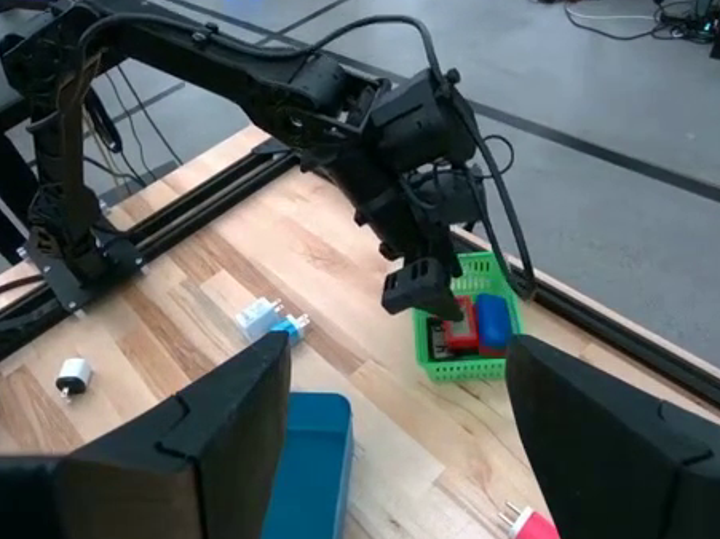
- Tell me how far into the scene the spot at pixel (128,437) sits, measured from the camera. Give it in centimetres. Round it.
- Its depth is about 6 cm.
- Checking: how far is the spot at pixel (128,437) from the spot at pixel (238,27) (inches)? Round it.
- Around 156 in.
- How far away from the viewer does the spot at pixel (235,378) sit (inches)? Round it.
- Close to 3 in.
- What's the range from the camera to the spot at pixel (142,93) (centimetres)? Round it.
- 309 cm, roughly.
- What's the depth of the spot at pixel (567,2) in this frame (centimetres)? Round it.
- It's about 320 cm away.
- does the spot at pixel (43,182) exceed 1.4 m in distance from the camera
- Nope.
